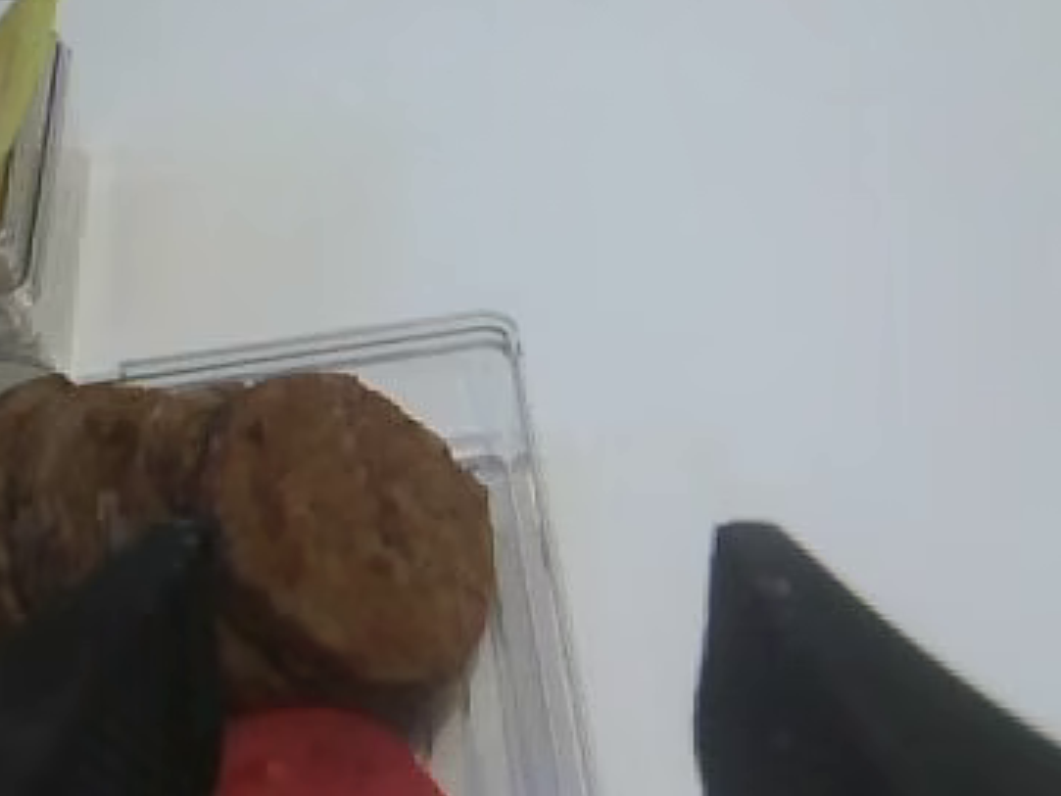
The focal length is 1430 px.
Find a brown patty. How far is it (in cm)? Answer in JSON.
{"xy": [342, 503], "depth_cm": 37.1}
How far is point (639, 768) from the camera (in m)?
0.362
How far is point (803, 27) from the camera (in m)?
0.551
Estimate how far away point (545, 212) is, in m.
0.496
